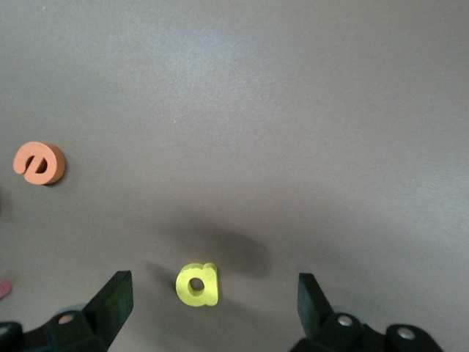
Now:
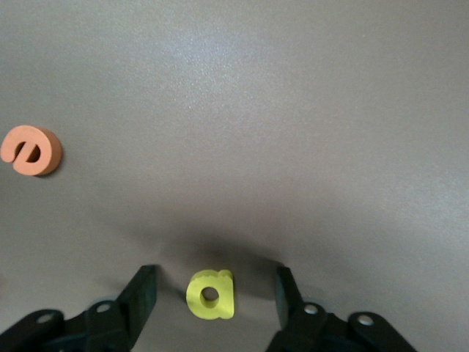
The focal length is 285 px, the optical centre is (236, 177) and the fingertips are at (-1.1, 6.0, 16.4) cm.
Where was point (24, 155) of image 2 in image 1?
[33, 167]
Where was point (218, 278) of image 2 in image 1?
[203, 270]
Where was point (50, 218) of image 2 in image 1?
[57, 221]
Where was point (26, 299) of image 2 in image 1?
[37, 293]
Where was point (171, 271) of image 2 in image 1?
[162, 264]
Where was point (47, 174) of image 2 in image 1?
[53, 183]
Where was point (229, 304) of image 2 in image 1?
[213, 293]
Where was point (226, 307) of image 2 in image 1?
[211, 295]
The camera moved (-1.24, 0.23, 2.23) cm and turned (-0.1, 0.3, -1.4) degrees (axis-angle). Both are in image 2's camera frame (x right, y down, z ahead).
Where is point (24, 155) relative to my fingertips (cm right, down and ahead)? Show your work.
Match in image 1: (33, 167)
Lens distortion: small
Without the rotation = (33, 167) rotated by (0.1, -0.3, 1.4) degrees = (31, 161)
Disparity in x = 31 - 24 = 7 px, too small to triangulate
Depth: about 14.5 cm
Right of the camera = (x - centre x) * depth / focal length = (24 - 236) * 14.5 / 285 = -10.8 cm
Down from the camera = (y - centre y) * depth / focal length = (155 - 177) * 14.5 / 285 = -1.1 cm
From the fingertips = (right, down, depth) - fingertips = (-10.8, -1.1, 14.5) - (-1.1, 6.0, 16.4) = (-9.7, -7.1, -1.9) cm
If I closed now, would that point be between the fingertips? no
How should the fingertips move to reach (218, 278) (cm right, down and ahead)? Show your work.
Match in image 1: (203, 270)
Lens distortion: small
Without the rotation = (203, 270) rotated by (0.1, -0.3, 1.4) degrees = (199, 269)
Disparity in x = 199 - 218 = -19 px
Pixels from centre = 199 - 236 = -37 px
Depth = (focal length * move right - pixels from centre * move ahead) / disparity = (285 * (-1.24) - (-37) * 2.23) / (-19) = (-353.4 - (-82.51)) / (-19) = -270.89 / (-19) = 14.3 cm
Right of the camera = (x - centre x) * depth / focal length = (218 - 236) * 14.3 / 285 = -0.9 cm
Down from the camera = (y - centre y) * depth / focal length = (278 - 177) * 14.3 / 285 = 5.1 cm
From the fingertips = (right, down, depth) - fingertips = (-0.9, 5.1, 14.3) - (-1.1, 6.0, 16.4) = (0.2, -0.9, -2.1) cm
If I closed now, would that point be between the fingertips? maybe
